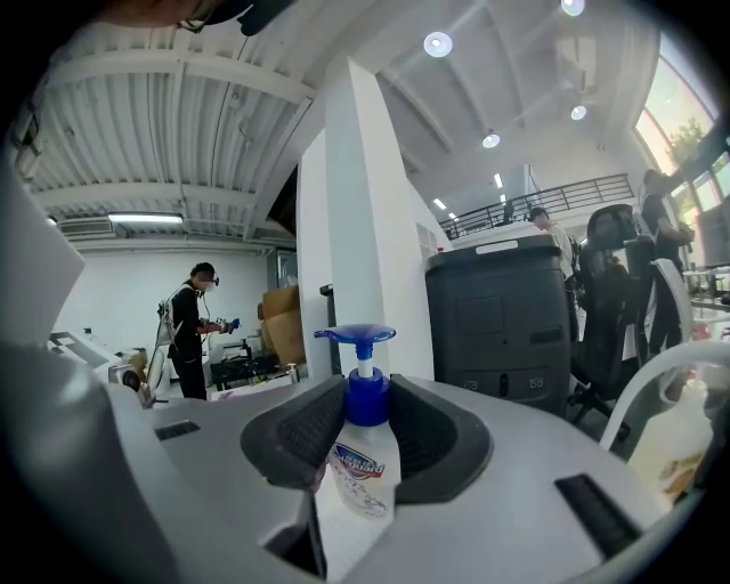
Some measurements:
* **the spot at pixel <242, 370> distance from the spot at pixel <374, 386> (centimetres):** 139.8
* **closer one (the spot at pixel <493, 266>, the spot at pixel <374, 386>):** spot at pixel <374, 386>
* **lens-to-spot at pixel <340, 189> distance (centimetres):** 51.9
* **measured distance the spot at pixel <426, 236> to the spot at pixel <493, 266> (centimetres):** 200.3
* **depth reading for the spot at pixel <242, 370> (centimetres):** 103.1
